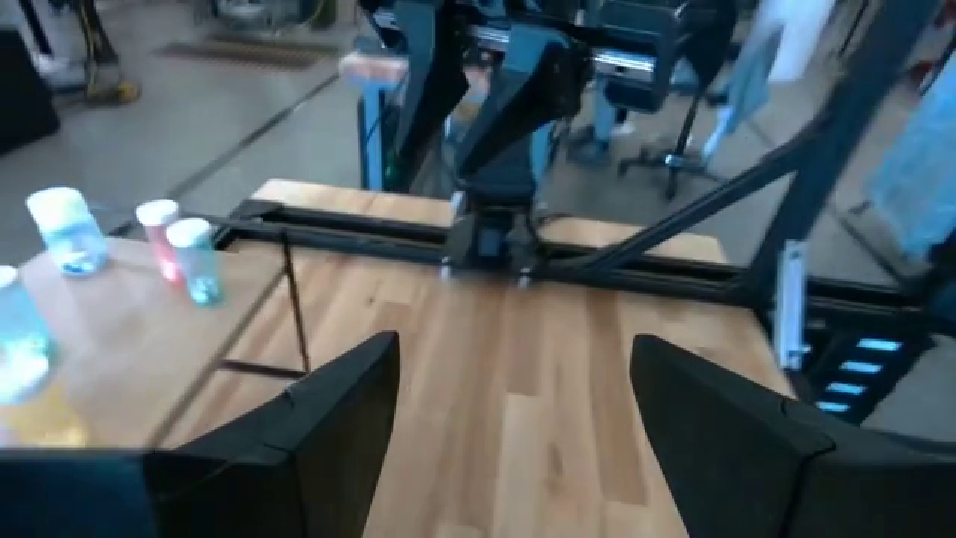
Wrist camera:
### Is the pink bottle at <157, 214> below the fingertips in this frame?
No.

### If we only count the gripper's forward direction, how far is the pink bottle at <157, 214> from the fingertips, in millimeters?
About 245 mm.

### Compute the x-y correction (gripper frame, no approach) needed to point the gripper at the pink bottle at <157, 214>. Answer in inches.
9.7 in left; 0.9 in down.

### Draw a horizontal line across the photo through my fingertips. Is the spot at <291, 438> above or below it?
Below.

